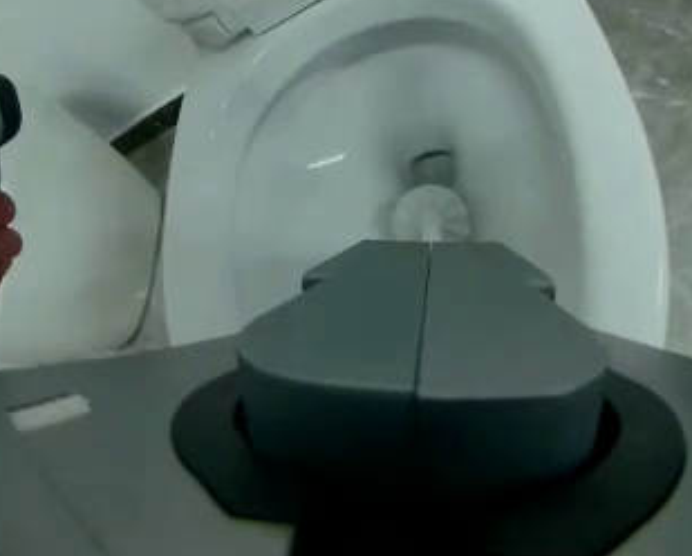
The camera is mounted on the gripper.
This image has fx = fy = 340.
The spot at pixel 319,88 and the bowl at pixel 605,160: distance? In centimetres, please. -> 31.4 centimetres.
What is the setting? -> A bathroom
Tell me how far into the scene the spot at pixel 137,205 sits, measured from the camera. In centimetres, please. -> 94.2 centimetres.
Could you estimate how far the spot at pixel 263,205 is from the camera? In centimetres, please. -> 32.8 centimetres.
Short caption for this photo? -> Gripper over a white toilet bowl
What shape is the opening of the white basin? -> It is a rounded oval.
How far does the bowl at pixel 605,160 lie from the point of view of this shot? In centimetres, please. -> 12.3 centimetres.
